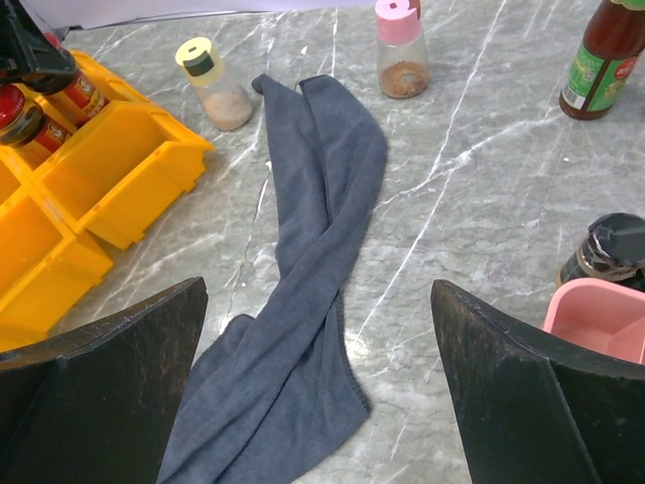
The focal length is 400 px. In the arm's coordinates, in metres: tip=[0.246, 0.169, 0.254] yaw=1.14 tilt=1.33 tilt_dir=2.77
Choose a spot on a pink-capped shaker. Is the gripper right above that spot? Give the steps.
Pink-capped shaker: at (404, 65)
Spot straight below the gripper: (393, 373)
Gap right in the image: about 0.041 m
Gap up in the image: about 0.332 m
Image right, in the arm's axes = (cos(yaw), sin(yaw)) = (cos(1.14), sin(1.14)) = (0.418, 0.909)
Image up, in the arm's axes = (-sin(yaw), cos(yaw)) = (-0.909, 0.418)
Move = gap right * image right + gap up * image up = 0.041 * (0.418, 0.909) + 0.332 * (-0.909, 0.418) = (-0.285, 0.176) m
Goal = tip + move = (0.246, 0.169) + (-0.285, 0.176) = (-0.039, 0.345) m
Distance to move = sqrt((-0.285)^2 + 0.176^2) = 0.335 m
Lined up (within 0.02 m)? 0.335 >= 0.02, so no
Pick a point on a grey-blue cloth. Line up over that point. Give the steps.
Grey-blue cloth: at (274, 400)
Spot straight below the gripper: (393, 373)
Gap right in the image: about -0.111 m
Gap up in the image: about -0.022 m
Image right, in the arm's axes = (cos(yaw), sin(yaw)) = (cos(1.14), sin(1.14)) = (0.418, 0.909)
Image up, in the arm's axes = (-sin(yaw), cos(yaw)) = (-0.909, 0.418)
Move = gap right * image right + gap up * image up = -0.111 * (0.418, 0.909) + (-0.022) * (-0.909, 0.418) = (-0.026, -0.110) m
Goal = tip + move = (0.246, 0.169) + (-0.026, -0.110) = (0.220, 0.059) m
Distance to move = sqrt((-0.026)^2 + (-0.110)^2) = 0.113 m
Lined up before moving (within 0.02 m)? 0.113 >= 0.02, so no
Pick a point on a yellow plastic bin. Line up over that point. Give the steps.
Yellow plastic bin: at (50, 264)
Spot straight below the gripper: (393, 373)
Gap right in the image: about -0.344 m
Gap up in the image: about 0.108 m
Image right, in the arm's axes = (cos(yaw), sin(yaw)) = (cos(1.14), sin(1.14)) = (0.418, 0.909)
Image up, in the arm's axes = (-sin(yaw), cos(yaw)) = (-0.909, 0.418)
Move = gap right * image right + gap up * image up = -0.344 * (0.418, 0.909) + 0.108 * (-0.909, 0.418) = (-0.242, -0.268) m
Goal = tip + move = (0.246, 0.169) + (-0.242, -0.268) = (0.004, -0.099) m
Distance to move = sqrt((-0.242)^2 + (-0.268)^2) = 0.361 m
Lined up before moving (within 0.02 m)? 0.361 >= 0.02, so no
